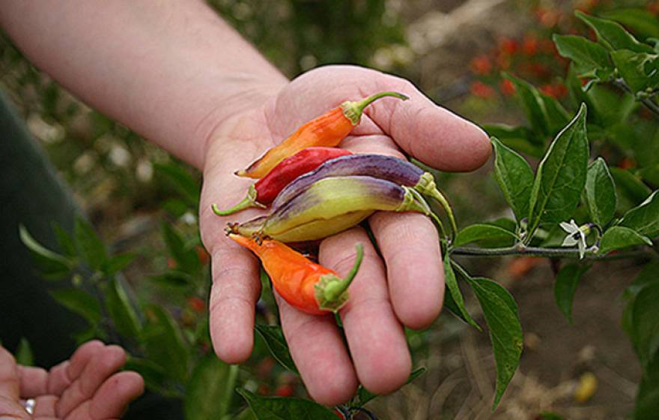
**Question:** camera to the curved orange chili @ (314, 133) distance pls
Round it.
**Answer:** About 42 cm

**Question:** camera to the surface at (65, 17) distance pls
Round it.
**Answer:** About 53 cm

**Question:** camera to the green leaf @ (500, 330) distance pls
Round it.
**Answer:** About 36 cm

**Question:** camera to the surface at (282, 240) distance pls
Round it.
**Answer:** About 39 cm

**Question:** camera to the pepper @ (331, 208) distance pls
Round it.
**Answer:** About 38 cm

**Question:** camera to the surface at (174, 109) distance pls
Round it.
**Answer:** About 51 cm

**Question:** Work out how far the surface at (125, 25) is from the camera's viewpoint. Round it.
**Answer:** About 53 cm

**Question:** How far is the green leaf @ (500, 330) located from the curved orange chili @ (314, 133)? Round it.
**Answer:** About 11 cm

